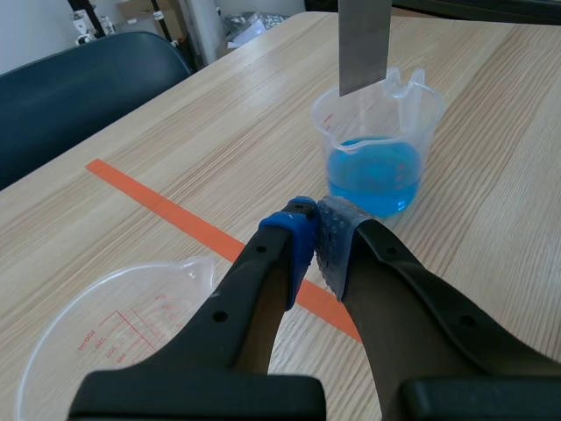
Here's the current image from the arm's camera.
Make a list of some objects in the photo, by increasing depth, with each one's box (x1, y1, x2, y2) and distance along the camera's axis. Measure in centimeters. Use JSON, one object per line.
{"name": "clear plastic measuring cup", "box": [16, 257, 215, 421], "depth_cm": 18.5}
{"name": "orange tape strip", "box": [86, 160, 360, 341], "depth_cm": 24.5}
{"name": "clear plastic measuring cup", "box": [312, 68, 444, 218], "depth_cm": 30.8}
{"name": "dark blue chair", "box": [0, 32, 190, 189], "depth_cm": 51.1}
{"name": "cardboard box", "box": [218, 40, 238, 58], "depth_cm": 221.1}

